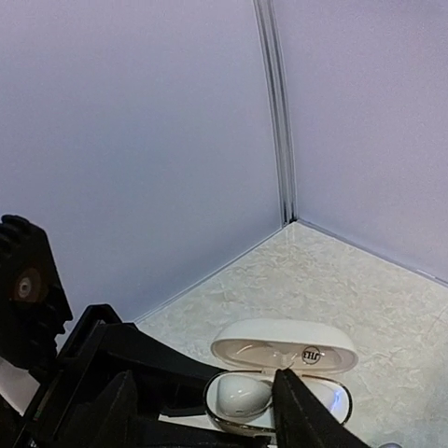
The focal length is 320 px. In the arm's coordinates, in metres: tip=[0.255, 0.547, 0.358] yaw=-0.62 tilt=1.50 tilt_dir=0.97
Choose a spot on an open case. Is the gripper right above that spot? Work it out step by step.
Open case: pixel (285, 350)
Spot straight below the gripper: (210, 399)
Gap right in the image ≈ 0.027 m
Gap up in the image ≈ 0.010 m
Image right, in the arm's axes = (cos(yaw), sin(yaw)) = (cos(-0.62), sin(-0.62)) = (0.814, -0.581)
Image up, in the arm's axes = (-sin(yaw), cos(yaw)) = (0.581, 0.814)
Move = gap right × image right + gap up × image up = 0.027 × (0.814, -0.581) + 0.010 × (0.581, 0.814) = (0.028, -0.008) m
New position = tip + move = (0.255, 0.547) + (0.028, -0.008) = (0.283, 0.539) m
Length of the move = √(0.028² + (-0.008)²) = 0.029 m
Lined up (within 0.02 m)? 0.029 ≥ 0.02, so no
